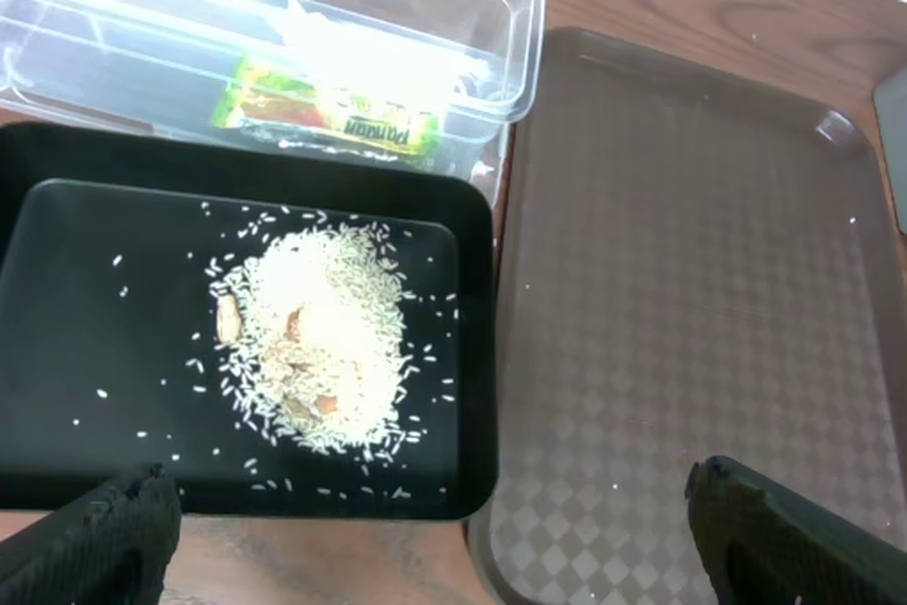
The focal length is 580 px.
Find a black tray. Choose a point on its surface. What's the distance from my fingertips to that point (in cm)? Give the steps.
Where the fingertips would meet: at (424, 490), depth ≈ 9.5 cm
Black tray: at (24, 335), depth ≈ 29.2 cm
Forward = object depth − fingertip depth = 29.2 − 9.5 = 19.7 cm
Right of the fingertips ≈ -20.6 cm
Down from the fingertips ≈ -0.9 cm
Total distance = √(forward² + right² + down²) = √(19.7² + (-20.6)² + (-0.9)²) = 28.5 cm
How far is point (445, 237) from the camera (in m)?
0.365
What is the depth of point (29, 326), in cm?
29.4
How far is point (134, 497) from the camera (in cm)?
8.4
